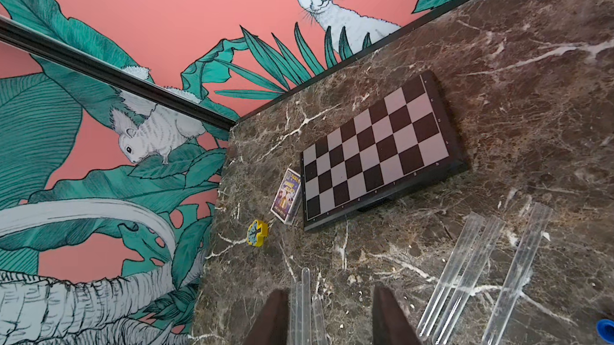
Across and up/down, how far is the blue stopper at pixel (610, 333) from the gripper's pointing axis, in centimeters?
Shift 23 cm right and 16 cm down.

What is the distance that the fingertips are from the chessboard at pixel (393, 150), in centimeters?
It's 34 cm.

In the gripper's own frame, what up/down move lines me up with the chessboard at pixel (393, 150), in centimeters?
Shift 13 cm down.

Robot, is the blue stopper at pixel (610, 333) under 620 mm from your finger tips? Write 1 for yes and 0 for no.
1

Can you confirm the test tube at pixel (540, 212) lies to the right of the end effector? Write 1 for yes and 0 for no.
1

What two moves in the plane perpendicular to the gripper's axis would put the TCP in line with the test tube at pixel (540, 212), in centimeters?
It's 22 cm right and 12 cm down in the gripper's frame.

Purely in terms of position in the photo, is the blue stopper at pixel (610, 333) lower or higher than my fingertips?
In the photo, the blue stopper at pixel (610, 333) appears lower than the fingertips.

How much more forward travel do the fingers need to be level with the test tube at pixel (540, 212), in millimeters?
173 mm.

